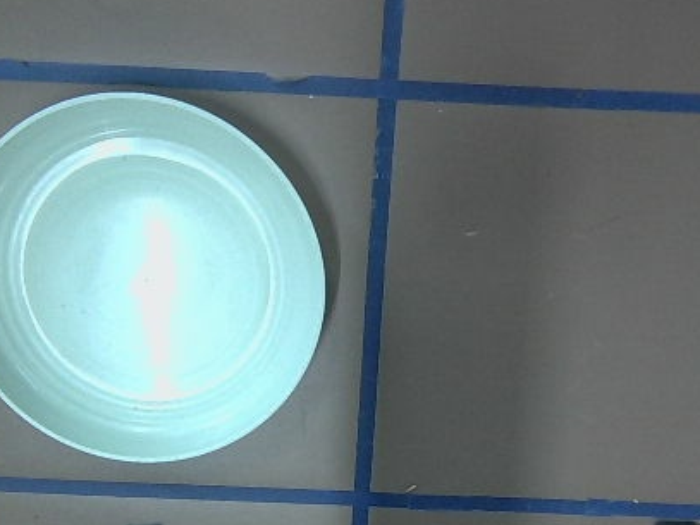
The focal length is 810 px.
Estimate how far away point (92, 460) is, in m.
0.482
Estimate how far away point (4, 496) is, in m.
0.489
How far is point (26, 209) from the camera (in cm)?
42.8
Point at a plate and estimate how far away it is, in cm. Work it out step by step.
Position in the image: (135, 272)
Edge pixels: (56, 438), (216, 118)
Span in pixels = sqrt((216 - 56)^2 + (438 - 118)^2) = 358 px
Physical span ≈ 19.8 cm
Depth = focal length * physical span / span in pixels = 810 * 19.8 / 358 = 44.8 cm
